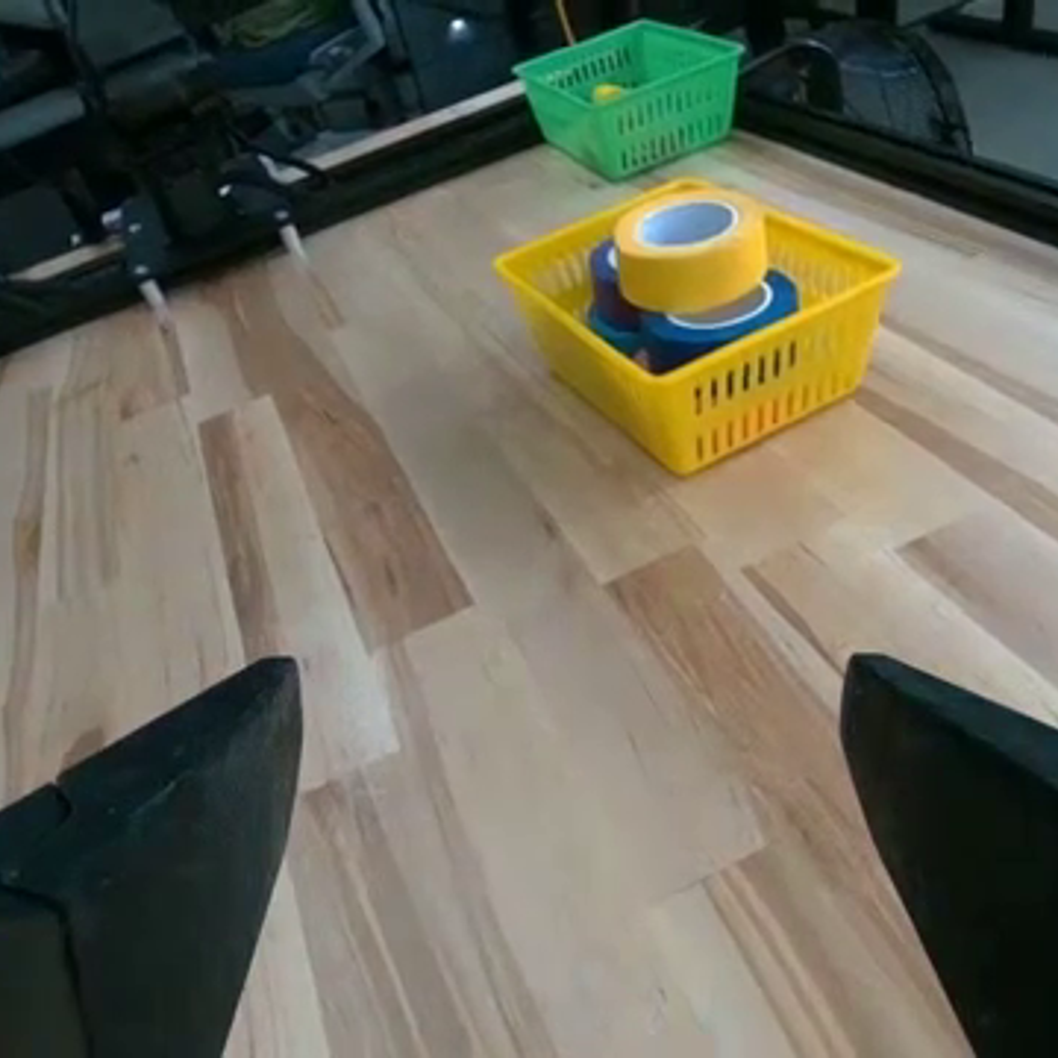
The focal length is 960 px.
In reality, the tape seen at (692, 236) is 58 millimetres wide.
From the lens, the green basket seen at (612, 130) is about 611 millimetres away.
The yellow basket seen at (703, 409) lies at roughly 356 millimetres from the camera.
